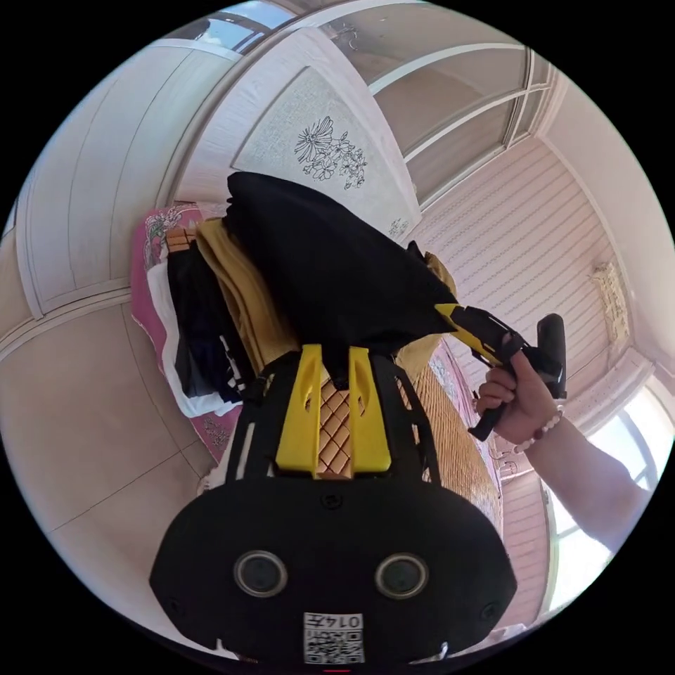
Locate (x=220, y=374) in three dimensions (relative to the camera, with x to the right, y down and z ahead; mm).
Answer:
(-123, 32, 181)

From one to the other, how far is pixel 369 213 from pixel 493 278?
1431 mm

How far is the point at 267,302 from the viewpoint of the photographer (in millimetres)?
149

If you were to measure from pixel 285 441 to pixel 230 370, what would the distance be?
0.145m

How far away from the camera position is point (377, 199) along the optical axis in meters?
0.849

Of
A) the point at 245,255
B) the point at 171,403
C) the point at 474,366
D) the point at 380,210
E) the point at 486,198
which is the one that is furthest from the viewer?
the point at 474,366

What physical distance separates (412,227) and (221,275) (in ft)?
6.364

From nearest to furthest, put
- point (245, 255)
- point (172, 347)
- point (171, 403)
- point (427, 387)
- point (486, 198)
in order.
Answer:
point (245, 255)
point (172, 347)
point (171, 403)
point (427, 387)
point (486, 198)

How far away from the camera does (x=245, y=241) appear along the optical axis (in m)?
0.149

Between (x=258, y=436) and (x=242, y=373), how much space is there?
13.2 centimetres

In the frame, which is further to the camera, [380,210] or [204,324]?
[380,210]

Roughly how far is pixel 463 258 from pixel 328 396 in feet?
6.397

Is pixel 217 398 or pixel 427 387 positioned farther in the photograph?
pixel 427 387

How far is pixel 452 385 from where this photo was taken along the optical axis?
111.5 cm

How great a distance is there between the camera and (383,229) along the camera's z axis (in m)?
1.202

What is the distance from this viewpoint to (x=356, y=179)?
62.9 cm

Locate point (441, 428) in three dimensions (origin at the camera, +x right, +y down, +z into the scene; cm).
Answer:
(38.5, 31.8, 64.5)

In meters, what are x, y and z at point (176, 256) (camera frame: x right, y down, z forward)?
(-0.215, -0.115, 0.191)

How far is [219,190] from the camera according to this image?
1.084 ft

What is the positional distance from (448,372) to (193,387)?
138.4 centimetres

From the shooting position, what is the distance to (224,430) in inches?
10.26

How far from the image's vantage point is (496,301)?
1.538m

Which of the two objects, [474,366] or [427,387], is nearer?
[427,387]
